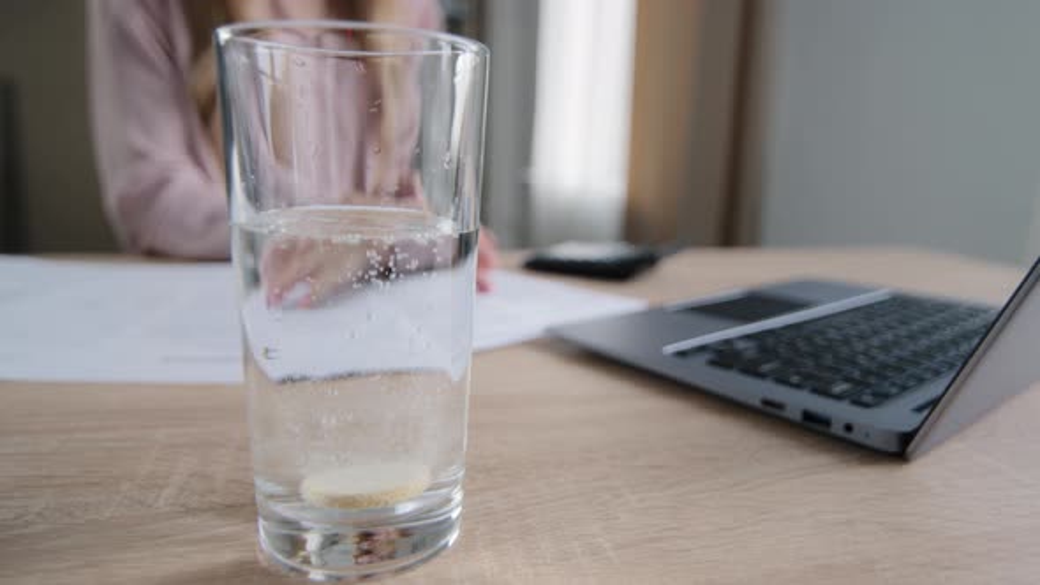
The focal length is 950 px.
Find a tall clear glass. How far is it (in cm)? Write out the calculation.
Position in the image: (355, 281)
Endpoints: (349, 27), (360, 577)
Apparent span = √((360 − 349)² + (577 − 27)²) = 550 px
Physical span ≈ 14.7 cm
Distance from the camera = focal length × physical span ÷ apparent span = 950 × 14.7 ÷ 550 = 25.4 cm
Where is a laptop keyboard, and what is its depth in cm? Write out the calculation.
Position in the image: (861, 349)
Endpoints: (681, 353), (984, 332)
Apparent span = √((984 − 681)² + (353 − 332)²) = 304 px
Physical span ≈ 14.1 cm
Distance from the camera = focal length × physical span ÷ apparent span = 950 × 14.1 ÷ 304 = 44.1 cm
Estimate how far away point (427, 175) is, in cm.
26.2
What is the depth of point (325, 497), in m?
0.249
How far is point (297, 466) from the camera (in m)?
0.254
